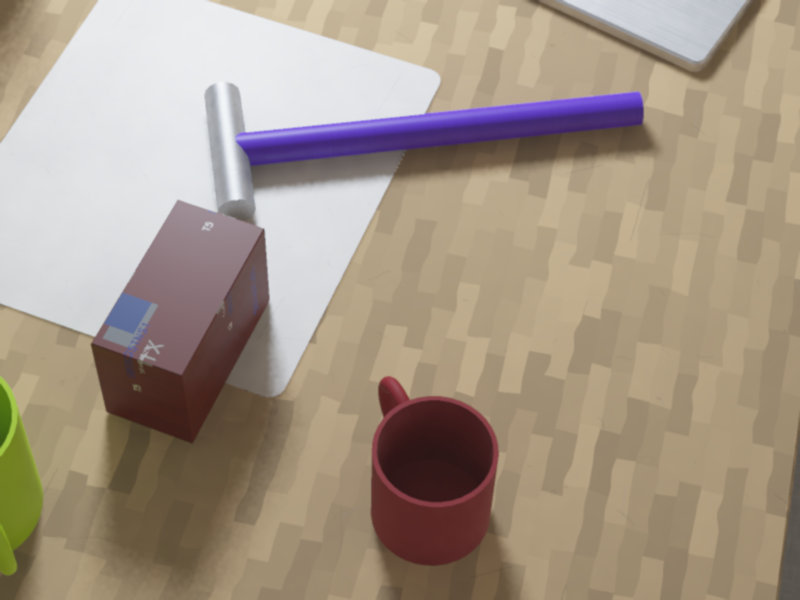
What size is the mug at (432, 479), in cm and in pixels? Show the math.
Actual span ≈ 10.7 cm
Endpoints: (423, 564), (441, 396)
Span in pixels = √((441 - 423)² + (564 - 396)²) = 169 px
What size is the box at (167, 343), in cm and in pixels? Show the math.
Actual span ≈ 14.8 cm
Endpoints: (127, 419), (235, 219)
Span in pixels = √((235 - 127)² + (419 - 219)²) = 227 px
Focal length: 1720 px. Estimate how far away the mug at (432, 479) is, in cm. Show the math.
Distance = focal length · actual span / span in pixels = 1720 · 10.7 / 169 = 108.9 cm
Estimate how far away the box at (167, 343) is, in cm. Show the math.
Distance = focal length · actual span / span in pixels = 1720 · 14.8 / 227 = 112.1 cm
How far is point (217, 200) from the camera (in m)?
1.208
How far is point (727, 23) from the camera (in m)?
1.324
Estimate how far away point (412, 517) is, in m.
1.022
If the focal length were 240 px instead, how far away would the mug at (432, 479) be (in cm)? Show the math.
Distance = focal length · actual span / span in pixels = 240 · 10.7 / 169 = 15.2 cm
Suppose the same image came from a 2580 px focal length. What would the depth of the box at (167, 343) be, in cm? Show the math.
Distance = focal length · actual span / span in pixels = 2580 · 14.8 / 227 = 168.2 cm
